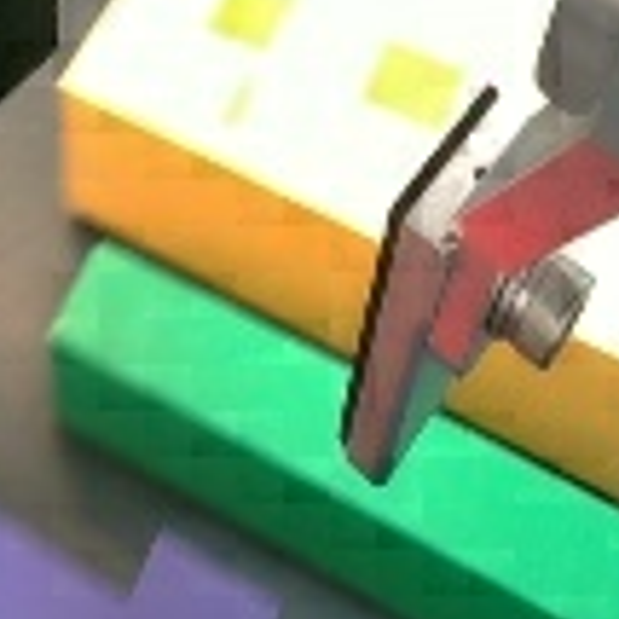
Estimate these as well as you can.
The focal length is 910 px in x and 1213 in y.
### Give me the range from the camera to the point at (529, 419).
about 33.9 cm

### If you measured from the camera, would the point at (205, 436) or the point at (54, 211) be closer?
the point at (205, 436)

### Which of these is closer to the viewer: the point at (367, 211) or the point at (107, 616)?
the point at (107, 616)

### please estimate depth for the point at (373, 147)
about 34.1 cm

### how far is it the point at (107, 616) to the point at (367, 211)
about 15.0 cm

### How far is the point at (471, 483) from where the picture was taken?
about 29.8 cm

